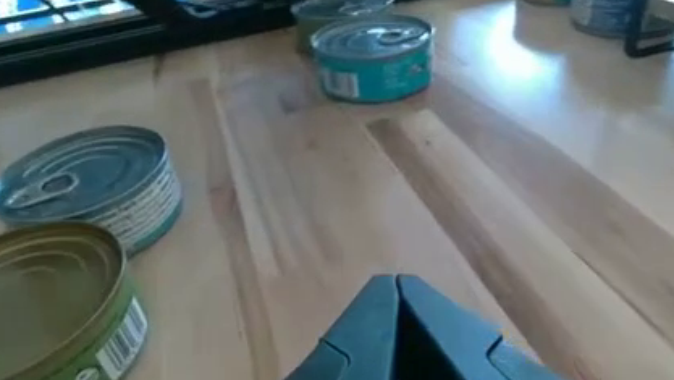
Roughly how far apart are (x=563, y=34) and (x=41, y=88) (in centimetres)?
44.5

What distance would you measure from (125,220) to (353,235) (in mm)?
105

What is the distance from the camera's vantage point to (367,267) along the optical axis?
23.0cm

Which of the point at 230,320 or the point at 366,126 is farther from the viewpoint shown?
the point at 366,126

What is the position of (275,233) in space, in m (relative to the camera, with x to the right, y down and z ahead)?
(-0.029, 0.021, 0.257)

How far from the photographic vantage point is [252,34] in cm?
51.5

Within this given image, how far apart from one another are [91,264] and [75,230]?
2.0 cm

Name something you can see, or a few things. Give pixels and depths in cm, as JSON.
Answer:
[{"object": "teal-labelled tin", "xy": [372, 57], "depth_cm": 34.2}]

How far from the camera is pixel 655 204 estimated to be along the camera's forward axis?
0.240 metres

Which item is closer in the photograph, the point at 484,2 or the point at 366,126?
the point at 366,126

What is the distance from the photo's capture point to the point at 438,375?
72 millimetres

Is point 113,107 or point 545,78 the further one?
point 113,107

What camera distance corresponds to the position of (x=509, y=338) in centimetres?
19.0

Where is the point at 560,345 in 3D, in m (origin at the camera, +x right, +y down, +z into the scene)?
(0.080, 0.056, 0.185)

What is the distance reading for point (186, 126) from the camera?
0.367 meters

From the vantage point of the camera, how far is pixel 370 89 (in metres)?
0.352

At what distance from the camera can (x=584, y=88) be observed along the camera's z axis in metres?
0.343

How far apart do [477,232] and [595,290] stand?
0.056 metres
